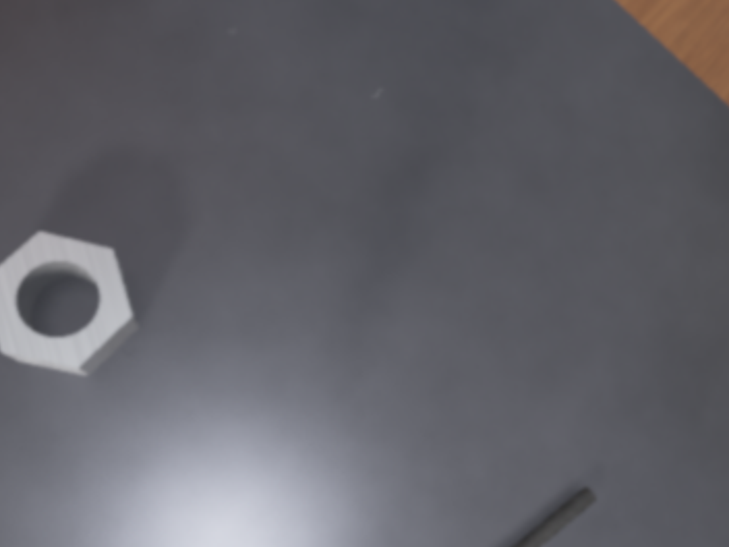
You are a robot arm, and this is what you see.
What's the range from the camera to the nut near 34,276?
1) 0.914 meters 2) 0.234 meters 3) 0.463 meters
2
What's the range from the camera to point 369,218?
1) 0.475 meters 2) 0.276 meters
2
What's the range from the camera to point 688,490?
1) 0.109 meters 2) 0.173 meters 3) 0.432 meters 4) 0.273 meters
4
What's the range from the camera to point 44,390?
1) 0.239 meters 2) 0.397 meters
1
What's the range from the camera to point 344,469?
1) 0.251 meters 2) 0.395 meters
1
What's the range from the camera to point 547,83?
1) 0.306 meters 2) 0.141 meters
1
